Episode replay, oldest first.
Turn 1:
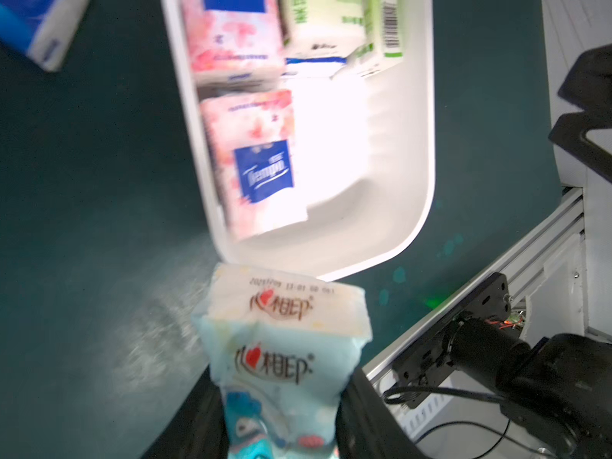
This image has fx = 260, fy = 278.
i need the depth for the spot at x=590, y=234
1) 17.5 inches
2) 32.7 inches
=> 1
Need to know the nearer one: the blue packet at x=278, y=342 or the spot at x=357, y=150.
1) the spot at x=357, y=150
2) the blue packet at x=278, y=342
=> 2
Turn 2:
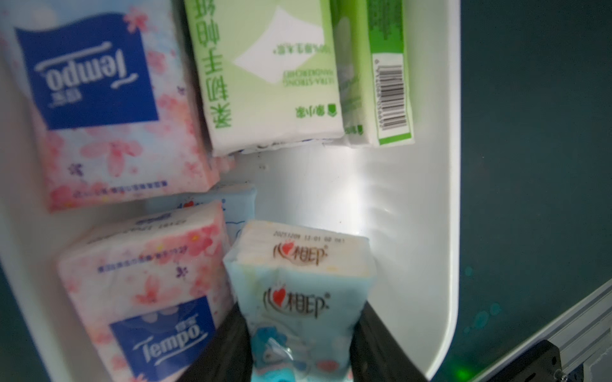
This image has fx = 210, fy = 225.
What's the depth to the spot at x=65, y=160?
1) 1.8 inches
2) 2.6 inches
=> 2
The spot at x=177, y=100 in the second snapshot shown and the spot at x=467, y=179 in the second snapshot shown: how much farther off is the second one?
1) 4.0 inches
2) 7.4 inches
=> 1
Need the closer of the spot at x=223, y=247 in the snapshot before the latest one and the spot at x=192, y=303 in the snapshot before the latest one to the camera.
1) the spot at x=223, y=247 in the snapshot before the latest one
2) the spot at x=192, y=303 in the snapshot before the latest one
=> 1
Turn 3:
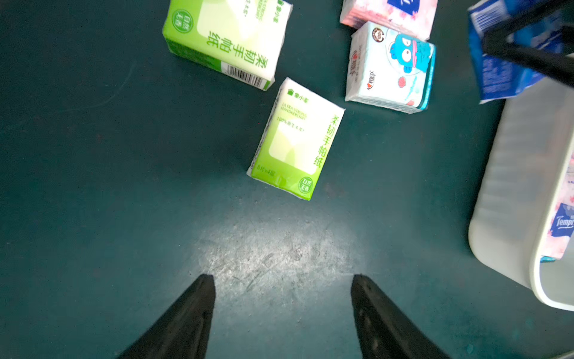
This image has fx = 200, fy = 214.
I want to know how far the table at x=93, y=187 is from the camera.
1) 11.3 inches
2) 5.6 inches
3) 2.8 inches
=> 2
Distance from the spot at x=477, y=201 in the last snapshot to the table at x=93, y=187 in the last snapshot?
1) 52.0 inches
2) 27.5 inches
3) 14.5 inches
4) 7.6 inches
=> 3
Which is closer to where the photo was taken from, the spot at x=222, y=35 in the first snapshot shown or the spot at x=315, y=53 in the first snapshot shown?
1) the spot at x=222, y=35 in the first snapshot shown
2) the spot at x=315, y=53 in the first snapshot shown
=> 1
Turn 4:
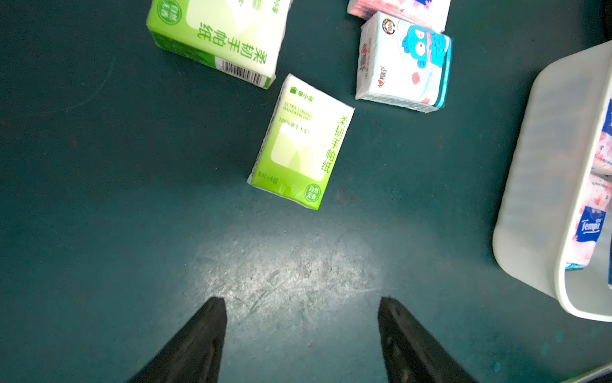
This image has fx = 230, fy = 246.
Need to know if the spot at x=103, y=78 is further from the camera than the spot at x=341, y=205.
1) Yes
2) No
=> 2
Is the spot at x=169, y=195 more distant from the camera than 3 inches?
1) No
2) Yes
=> 2
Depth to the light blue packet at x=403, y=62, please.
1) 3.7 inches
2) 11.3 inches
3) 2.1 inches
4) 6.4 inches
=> 4
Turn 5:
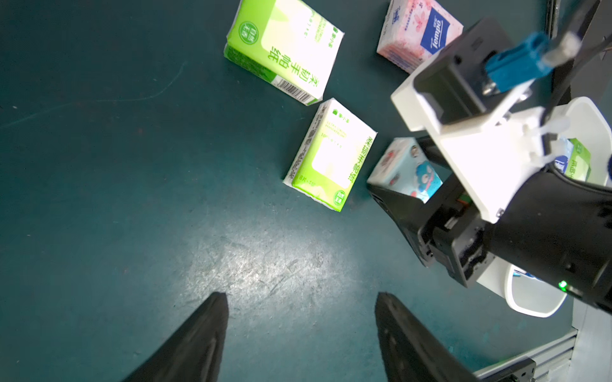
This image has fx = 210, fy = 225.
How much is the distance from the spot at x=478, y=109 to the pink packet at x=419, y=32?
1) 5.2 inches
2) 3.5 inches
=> 1
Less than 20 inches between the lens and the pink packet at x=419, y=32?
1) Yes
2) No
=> 1
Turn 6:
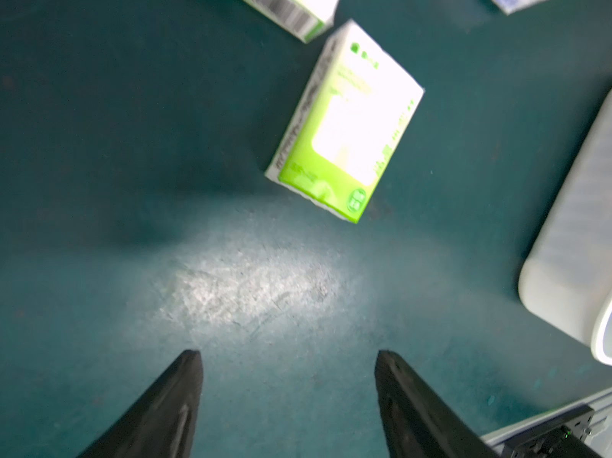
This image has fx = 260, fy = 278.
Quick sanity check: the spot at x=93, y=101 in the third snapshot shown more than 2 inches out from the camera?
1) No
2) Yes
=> 2
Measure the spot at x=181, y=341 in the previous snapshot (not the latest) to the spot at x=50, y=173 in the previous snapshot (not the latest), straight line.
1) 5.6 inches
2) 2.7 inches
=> 1
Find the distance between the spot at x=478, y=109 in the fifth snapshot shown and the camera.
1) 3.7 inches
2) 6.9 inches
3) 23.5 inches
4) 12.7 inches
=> 1
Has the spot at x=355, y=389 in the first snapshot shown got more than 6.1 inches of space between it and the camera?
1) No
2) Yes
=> 1
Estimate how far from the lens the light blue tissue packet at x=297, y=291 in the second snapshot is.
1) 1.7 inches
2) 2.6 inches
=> 2
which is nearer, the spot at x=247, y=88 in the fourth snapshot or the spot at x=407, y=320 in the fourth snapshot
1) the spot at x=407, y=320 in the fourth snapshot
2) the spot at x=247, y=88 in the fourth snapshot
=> 1
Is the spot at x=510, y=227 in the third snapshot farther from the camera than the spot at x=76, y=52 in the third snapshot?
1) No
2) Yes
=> 2
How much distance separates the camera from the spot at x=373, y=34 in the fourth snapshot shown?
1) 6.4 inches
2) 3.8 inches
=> 1
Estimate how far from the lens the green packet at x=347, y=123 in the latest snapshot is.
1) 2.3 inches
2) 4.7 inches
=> 2
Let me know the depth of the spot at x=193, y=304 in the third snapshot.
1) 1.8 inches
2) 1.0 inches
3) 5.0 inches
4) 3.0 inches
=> 4
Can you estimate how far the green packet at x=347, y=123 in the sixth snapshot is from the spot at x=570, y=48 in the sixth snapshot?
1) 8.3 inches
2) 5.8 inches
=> 1
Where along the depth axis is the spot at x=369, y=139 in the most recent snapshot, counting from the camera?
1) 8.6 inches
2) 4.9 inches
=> 2
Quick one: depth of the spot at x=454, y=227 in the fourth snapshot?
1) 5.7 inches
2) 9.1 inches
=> 2
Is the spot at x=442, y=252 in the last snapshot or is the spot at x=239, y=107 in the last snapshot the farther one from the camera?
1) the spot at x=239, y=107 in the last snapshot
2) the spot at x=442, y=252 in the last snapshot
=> 2
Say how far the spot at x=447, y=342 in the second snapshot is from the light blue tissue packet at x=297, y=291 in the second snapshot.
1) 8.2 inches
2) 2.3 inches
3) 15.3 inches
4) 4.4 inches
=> 4
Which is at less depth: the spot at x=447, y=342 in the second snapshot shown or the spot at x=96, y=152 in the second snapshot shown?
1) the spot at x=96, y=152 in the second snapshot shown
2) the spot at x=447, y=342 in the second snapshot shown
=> 1
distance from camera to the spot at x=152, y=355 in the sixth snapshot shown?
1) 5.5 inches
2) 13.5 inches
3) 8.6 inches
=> 1
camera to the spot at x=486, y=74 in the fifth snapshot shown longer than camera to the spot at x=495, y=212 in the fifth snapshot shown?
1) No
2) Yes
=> 1
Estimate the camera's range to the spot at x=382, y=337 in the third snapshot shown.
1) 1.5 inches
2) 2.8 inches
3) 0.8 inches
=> 2
